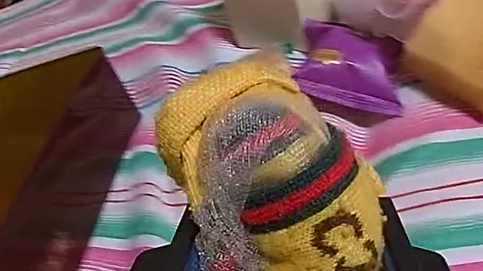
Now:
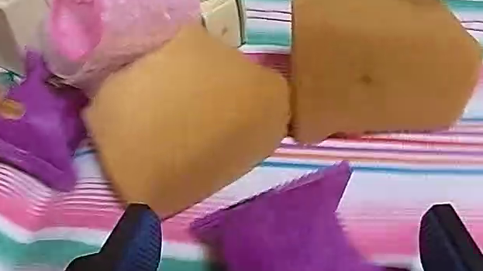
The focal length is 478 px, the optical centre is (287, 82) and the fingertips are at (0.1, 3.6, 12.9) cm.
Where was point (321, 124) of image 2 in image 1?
out of view
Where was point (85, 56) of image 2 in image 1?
out of view
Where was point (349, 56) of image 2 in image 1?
out of view
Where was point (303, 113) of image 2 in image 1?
out of view
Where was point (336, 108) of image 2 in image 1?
out of view
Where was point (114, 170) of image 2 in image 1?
[462, 77]
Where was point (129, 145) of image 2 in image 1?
[472, 52]
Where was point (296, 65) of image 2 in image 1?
out of view
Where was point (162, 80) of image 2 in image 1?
[470, 7]
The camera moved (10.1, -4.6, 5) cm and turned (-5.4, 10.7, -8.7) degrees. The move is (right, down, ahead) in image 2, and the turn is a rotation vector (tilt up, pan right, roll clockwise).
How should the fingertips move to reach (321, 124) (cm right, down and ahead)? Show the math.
Match in image 1: out of view, so can't triangulate
Depth ≈ 19.0 cm
Right of the camera = (x − centre x) × depth ÷ focal length = (321 − 287) × 19.0 ÷ 478 = 1.4 cm
Down from the camera = (y − centre y) × depth ÷ focal length = (124 − 82) × 19.0 ÷ 478 = 1.7 cm
Offset = (right, down, depth) − fingertips = (1.4, 1.7, 19.0) − (0.1, 3.6, 12.9) = (1.3, -1.9, 6.1) cm
Between the fingers? no
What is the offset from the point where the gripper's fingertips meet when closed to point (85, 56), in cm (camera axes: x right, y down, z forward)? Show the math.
Match in image 1: out of view, so can't triangulate
Depth ≈ 16.6 cm
Right of the camera ≈ -7.5 cm
Down from the camera ≈ -1.0 cm
Offset = (right, down, depth) − fingertips = (-7.5, -1.0, 16.6) − (0.1, 3.6, 12.9) = (-7.6, -4.6, 3.7) cm
Between the fingers? no
